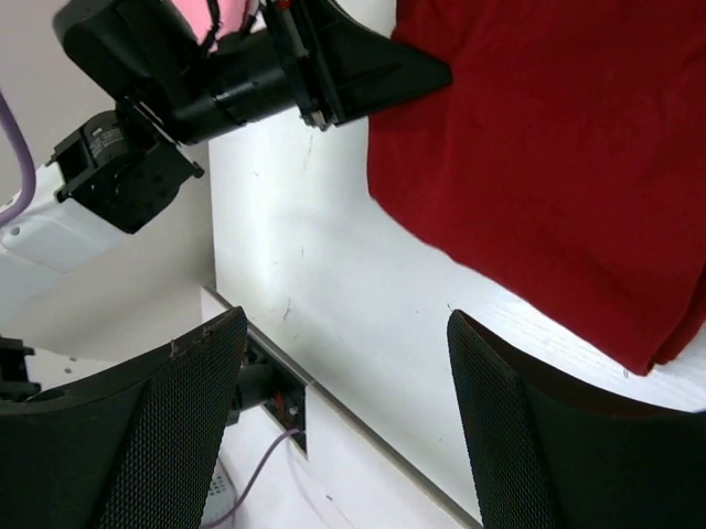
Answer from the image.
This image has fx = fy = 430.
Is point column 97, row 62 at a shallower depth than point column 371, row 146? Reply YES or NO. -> YES
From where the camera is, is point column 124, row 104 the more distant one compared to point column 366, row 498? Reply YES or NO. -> NO
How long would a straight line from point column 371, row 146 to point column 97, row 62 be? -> 0.196 m
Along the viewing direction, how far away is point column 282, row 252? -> 0.585 m
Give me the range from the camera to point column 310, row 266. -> 0.534 m
